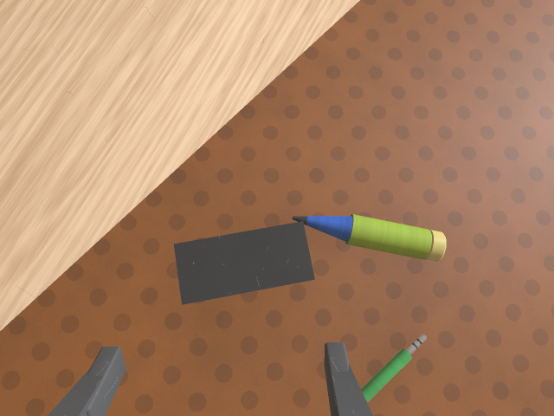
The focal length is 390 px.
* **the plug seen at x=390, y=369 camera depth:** 0.208 m
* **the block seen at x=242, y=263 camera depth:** 0.201 m
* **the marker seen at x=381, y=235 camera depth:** 0.213 m
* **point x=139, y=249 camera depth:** 0.221 m
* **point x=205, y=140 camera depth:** 0.240 m
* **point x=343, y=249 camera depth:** 0.228 m
